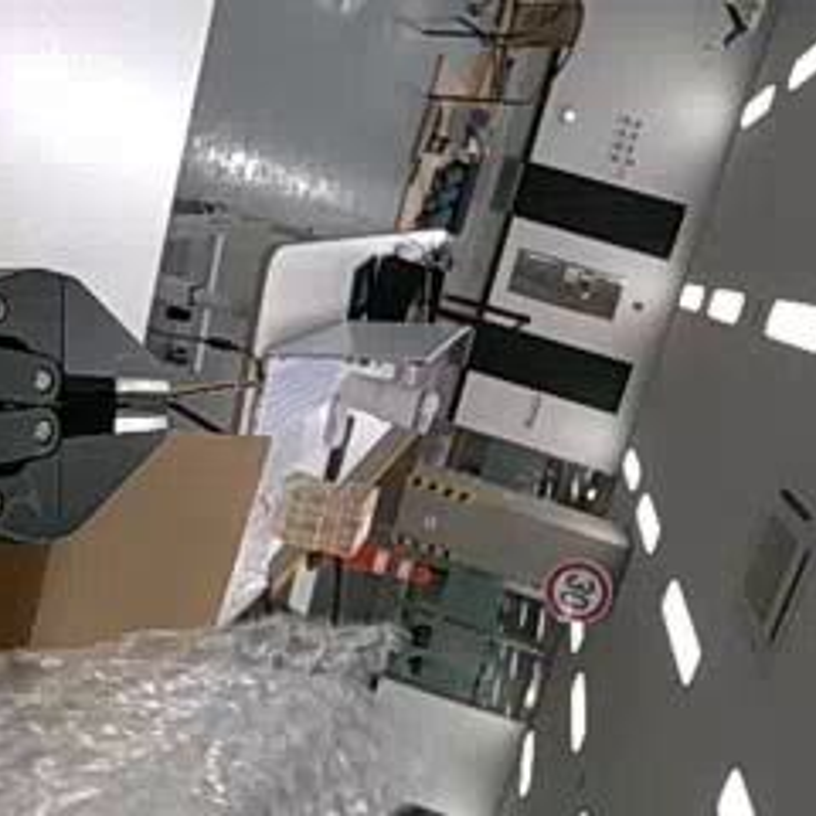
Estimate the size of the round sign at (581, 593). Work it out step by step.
True span ≈ 46.0 cm
Edge pixels: (545, 593), (613, 593)
Span in pixels = 613 - 545 = 68 px
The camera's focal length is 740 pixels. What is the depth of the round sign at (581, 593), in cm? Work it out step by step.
Distance = focal length * true span / span in pixels = 740 * 46.0 / 68 = 500.6 cm
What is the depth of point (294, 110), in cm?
272.7
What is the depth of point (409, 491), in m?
8.62
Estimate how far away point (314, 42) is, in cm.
270.7
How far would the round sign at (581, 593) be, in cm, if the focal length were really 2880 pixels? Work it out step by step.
Distance = focal length * true span / span in pixels = 2880 * 46.0 / 68 = 1948.2 cm
